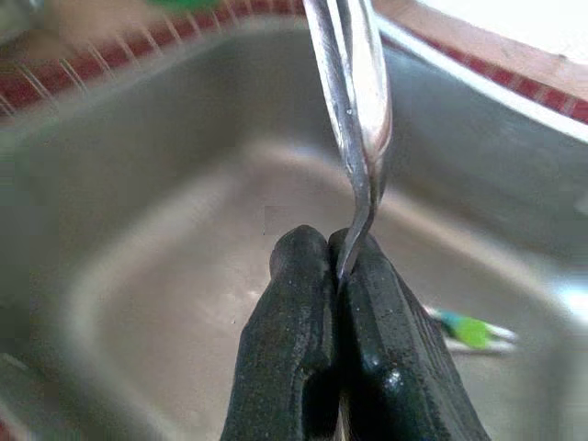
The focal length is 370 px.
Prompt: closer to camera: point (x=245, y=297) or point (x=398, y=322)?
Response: Point (x=398, y=322)

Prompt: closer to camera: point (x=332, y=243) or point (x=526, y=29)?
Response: Point (x=332, y=243)

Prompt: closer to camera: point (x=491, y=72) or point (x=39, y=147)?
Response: Point (x=39, y=147)

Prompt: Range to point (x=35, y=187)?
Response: 212 mm

